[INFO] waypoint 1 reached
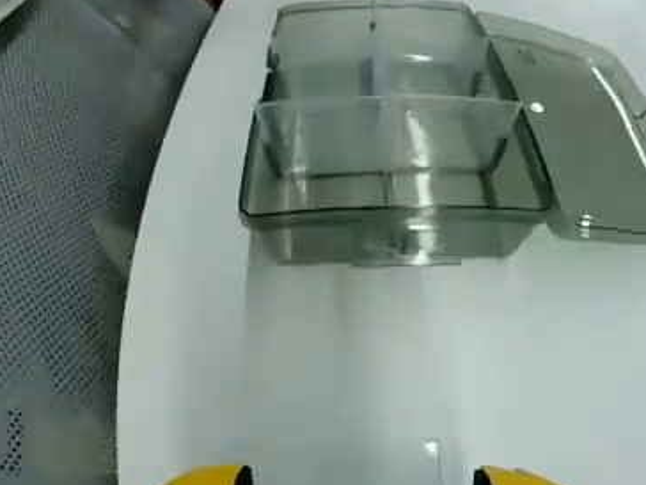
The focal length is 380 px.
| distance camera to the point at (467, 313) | 0.152 metres. |
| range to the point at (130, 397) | 0.153 metres. |
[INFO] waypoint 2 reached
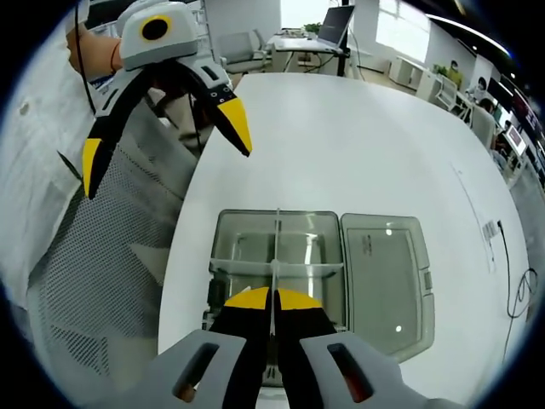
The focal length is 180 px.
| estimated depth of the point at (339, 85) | 0.469 metres. |
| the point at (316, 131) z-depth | 0.316 metres. |
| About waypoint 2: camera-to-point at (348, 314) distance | 0.123 metres. |
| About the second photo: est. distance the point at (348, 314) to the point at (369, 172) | 0.219 metres. |
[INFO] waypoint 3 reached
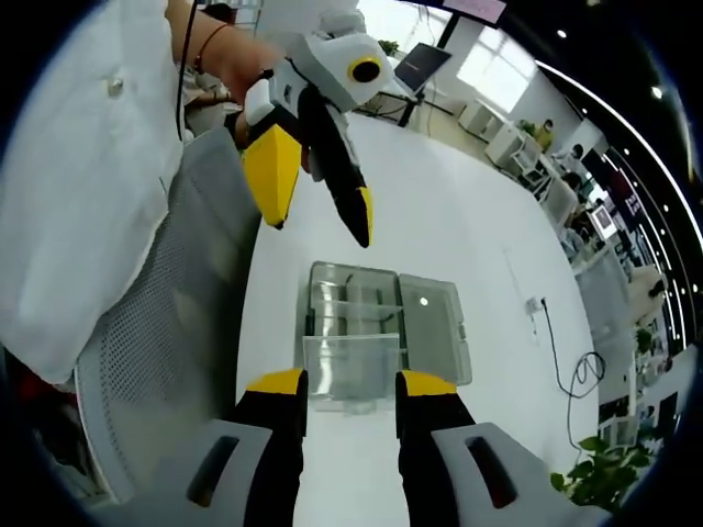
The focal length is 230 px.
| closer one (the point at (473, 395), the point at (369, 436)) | The point at (369, 436). |
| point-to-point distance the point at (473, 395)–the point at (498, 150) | 4.015 metres. |
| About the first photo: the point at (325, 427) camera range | 0.138 metres. |
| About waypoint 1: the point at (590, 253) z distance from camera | 0.158 metres. |
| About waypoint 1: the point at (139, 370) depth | 0.158 metres. |
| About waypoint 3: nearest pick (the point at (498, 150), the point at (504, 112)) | The point at (498, 150). |
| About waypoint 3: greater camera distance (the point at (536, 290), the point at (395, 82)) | The point at (395, 82). |
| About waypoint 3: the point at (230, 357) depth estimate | 0.247 metres. |
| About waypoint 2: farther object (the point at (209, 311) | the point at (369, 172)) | The point at (369, 172). |
